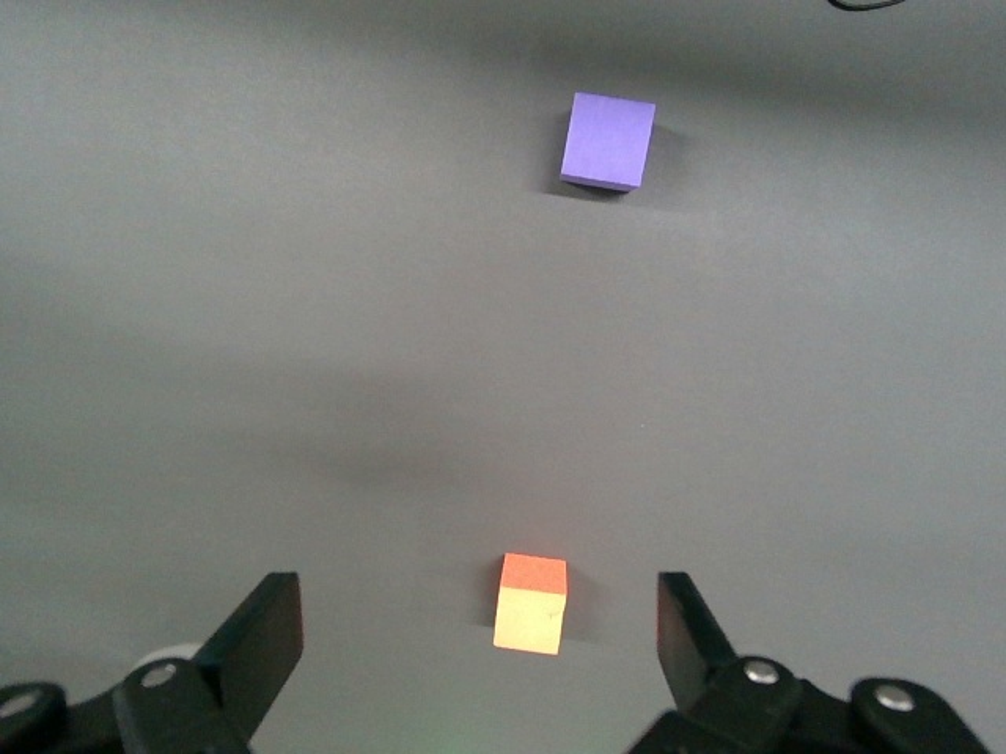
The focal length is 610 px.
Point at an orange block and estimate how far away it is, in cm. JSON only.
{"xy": [532, 605], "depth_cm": 54.8}
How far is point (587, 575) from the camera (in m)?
0.60
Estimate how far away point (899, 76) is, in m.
0.49
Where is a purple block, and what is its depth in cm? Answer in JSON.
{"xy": [607, 140], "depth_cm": 46.0}
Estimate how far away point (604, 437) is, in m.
0.57
